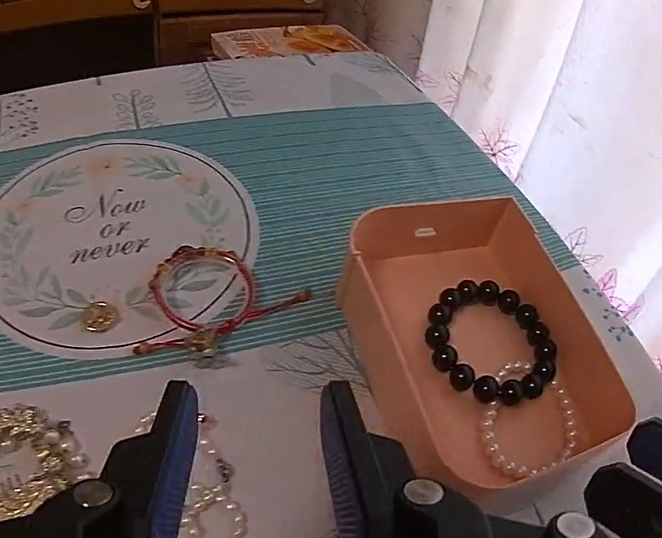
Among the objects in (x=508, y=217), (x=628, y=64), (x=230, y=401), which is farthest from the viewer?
(x=628, y=64)

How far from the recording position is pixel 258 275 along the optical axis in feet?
1.023

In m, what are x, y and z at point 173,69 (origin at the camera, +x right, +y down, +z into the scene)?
(-0.153, -0.200, 0.468)

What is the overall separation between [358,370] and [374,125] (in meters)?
0.251

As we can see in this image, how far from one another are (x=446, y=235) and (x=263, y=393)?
16.0cm

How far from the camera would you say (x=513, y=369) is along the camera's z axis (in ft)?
0.950

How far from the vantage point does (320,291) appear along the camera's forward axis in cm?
31.3

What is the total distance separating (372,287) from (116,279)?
15.3cm

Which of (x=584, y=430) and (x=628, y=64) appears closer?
(x=584, y=430)

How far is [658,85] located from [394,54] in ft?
1.796

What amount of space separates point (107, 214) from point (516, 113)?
0.509 meters

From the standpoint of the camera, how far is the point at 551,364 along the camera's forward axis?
28.0cm

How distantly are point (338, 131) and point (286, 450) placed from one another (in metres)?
0.281

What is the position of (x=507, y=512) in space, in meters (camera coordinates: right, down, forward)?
(0.095, 0.125, 0.236)

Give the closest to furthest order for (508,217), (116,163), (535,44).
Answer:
(508,217), (116,163), (535,44)

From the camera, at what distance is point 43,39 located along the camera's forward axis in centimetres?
75.9

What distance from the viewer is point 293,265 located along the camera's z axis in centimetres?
32.3

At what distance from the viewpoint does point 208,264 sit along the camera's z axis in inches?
12.22

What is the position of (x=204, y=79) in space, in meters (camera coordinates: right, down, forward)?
(-0.119, -0.183, 0.461)

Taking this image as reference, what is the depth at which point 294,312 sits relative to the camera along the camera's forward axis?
0.298 m

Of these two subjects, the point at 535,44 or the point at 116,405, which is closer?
the point at 116,405

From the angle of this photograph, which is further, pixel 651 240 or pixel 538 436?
pixel 651 240

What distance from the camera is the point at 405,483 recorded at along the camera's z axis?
0.266 feet
